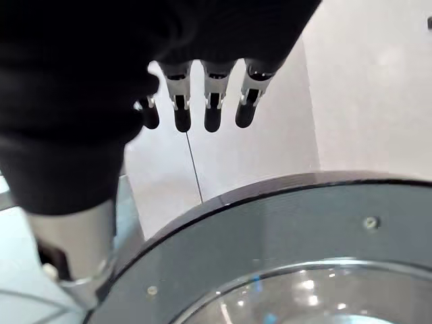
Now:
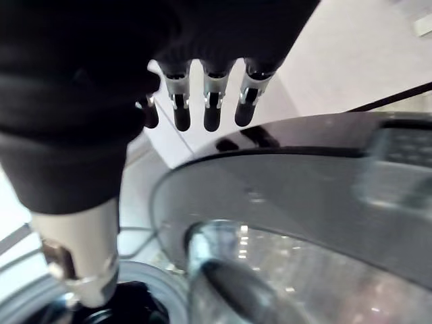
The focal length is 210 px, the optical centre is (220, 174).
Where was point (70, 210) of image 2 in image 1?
on the gripper
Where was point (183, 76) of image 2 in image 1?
on the gripper
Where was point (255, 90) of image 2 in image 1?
on the gripper
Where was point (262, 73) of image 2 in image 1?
on the gripper
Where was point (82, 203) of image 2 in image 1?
on the gripper
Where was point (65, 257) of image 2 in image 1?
on the gripper
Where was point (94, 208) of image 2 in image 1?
on the gripper
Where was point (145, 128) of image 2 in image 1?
on the gripper
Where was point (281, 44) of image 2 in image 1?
on the gripper
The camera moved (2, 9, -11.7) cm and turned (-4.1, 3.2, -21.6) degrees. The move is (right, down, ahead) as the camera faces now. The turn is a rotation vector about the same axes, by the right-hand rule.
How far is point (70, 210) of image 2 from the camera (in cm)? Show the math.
Match in image 1: it moves with the camera, so can't triangulate
Depth by eye ≈ 9.4 cm
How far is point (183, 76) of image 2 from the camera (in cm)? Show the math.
Match in image 1: it moves with the camera, so can't triangulate
Depth by eye ≈ 12.3 cm
